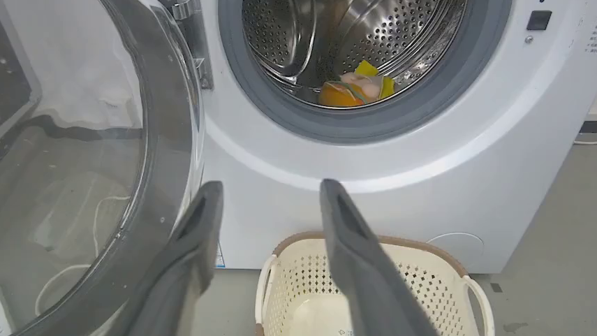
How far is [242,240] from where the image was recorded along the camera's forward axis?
62.2 cm

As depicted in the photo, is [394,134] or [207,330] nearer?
[394,134]

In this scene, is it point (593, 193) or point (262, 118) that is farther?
point (593, 193)

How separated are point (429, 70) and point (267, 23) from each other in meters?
0.41

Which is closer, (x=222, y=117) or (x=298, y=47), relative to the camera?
(x=222, y=117)

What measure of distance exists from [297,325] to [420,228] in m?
0.28

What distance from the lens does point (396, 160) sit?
52.7cm

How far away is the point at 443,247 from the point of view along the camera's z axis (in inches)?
24.24

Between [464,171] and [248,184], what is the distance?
325 mm

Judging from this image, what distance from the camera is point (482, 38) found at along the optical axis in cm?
42.0

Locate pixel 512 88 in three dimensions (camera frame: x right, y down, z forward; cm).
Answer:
(27.9, -10.4, 45.6)

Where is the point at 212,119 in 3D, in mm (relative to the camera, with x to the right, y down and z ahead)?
(-125, -70, 491)

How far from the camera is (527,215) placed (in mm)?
565

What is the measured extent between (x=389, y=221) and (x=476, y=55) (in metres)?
0.28

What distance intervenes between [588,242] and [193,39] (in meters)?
0.89

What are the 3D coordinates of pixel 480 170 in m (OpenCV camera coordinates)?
(0.266, 0.005, 0.514)

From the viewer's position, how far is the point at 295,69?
2.748 feet

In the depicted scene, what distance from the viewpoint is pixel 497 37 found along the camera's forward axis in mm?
419

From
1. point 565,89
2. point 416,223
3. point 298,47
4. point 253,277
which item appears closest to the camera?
point 565,89

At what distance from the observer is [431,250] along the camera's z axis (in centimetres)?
55.8

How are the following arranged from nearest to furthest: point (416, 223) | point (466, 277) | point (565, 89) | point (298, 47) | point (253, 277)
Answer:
point (565, 89) → point (466, 277) → point (416, 223) → point (253, 277) → point (298, 47)

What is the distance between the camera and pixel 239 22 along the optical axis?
1.348 feet

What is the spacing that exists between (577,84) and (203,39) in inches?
18.41
